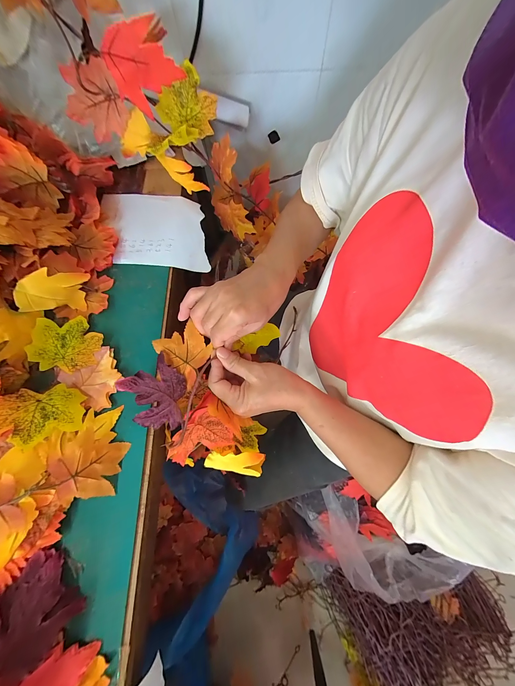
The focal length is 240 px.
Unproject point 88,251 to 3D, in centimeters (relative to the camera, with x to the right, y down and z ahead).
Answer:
(-26.7, -14.5, 38.1)

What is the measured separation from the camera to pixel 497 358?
0.505 ft

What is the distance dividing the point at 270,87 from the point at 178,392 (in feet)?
1.941

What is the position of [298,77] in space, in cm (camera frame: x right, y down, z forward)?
(7.8, -50.5, 45.9)

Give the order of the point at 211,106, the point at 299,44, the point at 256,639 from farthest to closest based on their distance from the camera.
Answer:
the point at 256,639 > the point at 299,44 > the point at 211,106

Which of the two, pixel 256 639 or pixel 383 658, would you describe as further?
pixel 256 639

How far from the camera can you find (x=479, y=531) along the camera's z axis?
20.0 cm

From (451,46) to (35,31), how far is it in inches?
21.38

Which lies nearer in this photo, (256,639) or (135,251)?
(135,251)

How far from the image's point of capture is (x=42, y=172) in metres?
0.341

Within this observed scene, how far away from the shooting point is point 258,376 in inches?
10.68

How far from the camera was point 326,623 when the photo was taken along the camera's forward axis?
83.0 cm

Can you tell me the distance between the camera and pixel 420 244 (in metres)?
0.200

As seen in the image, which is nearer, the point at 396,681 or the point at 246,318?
the point at 246,318

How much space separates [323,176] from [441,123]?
0.135 m

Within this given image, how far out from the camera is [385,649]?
703 mm

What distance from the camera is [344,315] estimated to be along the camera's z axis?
0.871 ft

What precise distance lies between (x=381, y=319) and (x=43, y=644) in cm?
45.3

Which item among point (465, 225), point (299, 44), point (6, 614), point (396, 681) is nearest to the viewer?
point (465, 225)

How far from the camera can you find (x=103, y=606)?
10.88 inches

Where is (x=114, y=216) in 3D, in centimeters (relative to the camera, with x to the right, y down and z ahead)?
(-24.9, -22.1, 42.0)

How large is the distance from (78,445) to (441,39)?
0.491m

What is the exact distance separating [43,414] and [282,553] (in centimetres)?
96.4
